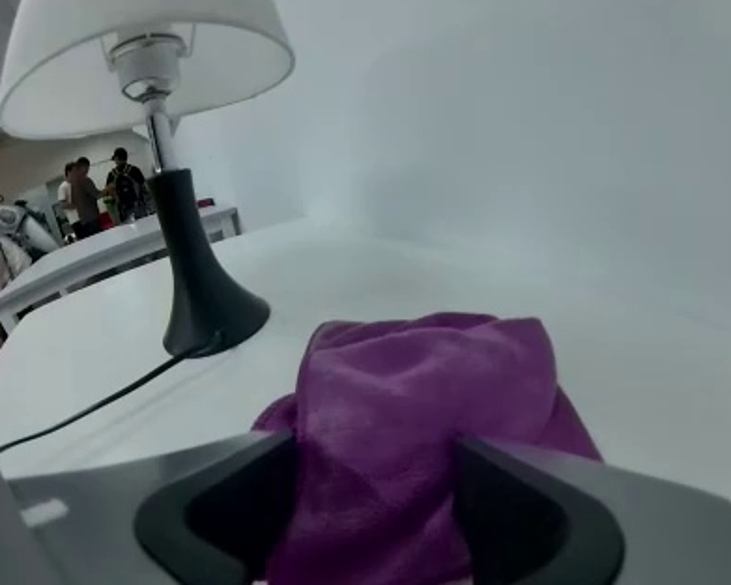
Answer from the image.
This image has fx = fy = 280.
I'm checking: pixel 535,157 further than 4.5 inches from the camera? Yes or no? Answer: yes
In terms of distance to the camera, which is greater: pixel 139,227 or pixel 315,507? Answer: pixel 139,227
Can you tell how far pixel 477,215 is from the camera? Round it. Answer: 11 inches
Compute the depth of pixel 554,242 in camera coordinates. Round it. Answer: 9 inches
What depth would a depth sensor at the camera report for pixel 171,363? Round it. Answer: 7 inches
